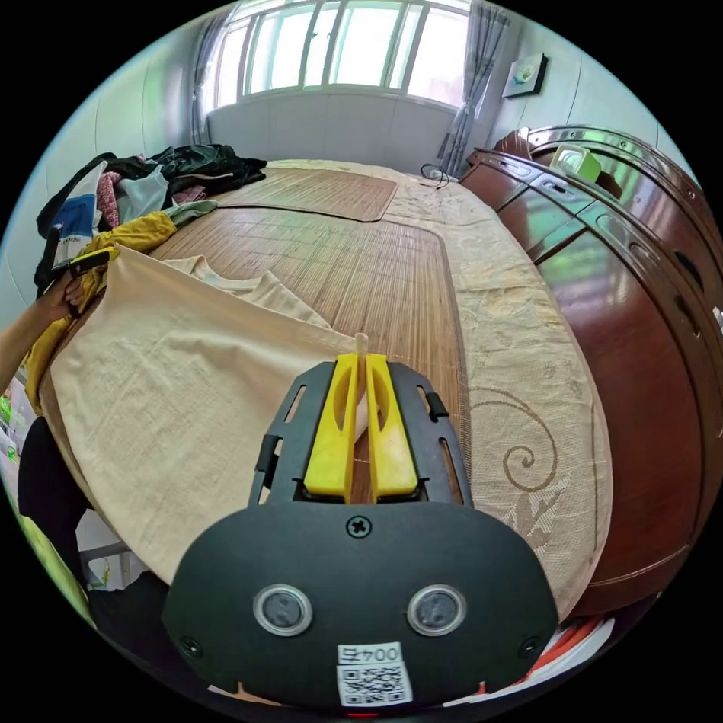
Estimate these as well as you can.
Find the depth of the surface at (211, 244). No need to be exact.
Roughly 43cm
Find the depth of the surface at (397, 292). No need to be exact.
Roughly 40cm
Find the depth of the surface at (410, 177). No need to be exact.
Roughly 105cm
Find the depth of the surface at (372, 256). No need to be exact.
Roughly 47cm
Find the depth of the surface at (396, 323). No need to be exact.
Roughly 36cm
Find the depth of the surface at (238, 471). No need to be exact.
Roughly 19cm
